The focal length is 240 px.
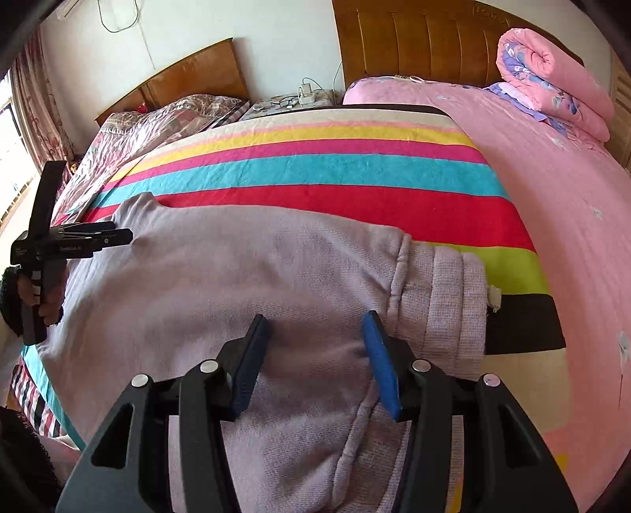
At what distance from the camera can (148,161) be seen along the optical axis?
0.425m

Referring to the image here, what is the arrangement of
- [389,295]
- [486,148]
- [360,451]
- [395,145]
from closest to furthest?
[360,451] < [389,295] < [395,145] < [486,148]

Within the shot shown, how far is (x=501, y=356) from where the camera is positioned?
112 millimetres

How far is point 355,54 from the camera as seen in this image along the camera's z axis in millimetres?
918

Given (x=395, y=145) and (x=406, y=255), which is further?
(x=395, y=145)

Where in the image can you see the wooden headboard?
(434, 43)

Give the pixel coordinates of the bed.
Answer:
[552,197]

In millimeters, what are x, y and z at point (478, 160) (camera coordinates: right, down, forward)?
(197, -123, 231)

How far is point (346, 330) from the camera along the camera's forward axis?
116 mm

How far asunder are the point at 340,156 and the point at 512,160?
461 mm

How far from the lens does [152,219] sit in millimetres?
240

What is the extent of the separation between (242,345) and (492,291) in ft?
0.505

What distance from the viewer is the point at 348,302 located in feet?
0.409

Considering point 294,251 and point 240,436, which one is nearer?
point 240,436

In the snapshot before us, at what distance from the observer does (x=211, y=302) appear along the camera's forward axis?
14.3 cm

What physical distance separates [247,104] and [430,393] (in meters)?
1.598

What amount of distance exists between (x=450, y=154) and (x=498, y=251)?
149 millimetres

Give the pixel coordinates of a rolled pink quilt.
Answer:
(552,79)

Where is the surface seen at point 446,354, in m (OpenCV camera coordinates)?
(0.063, 0.045, 0.101)

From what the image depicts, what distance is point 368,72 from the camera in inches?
38.02
